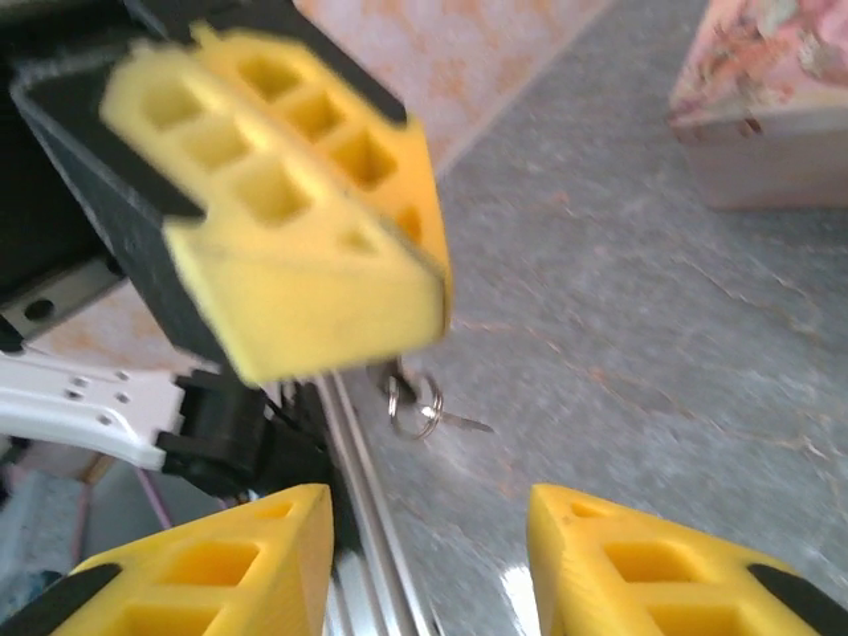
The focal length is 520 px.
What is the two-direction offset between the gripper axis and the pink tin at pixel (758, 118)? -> 17.7 cm right, then 4.6 cm up
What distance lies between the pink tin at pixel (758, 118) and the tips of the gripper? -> 29.1 cm
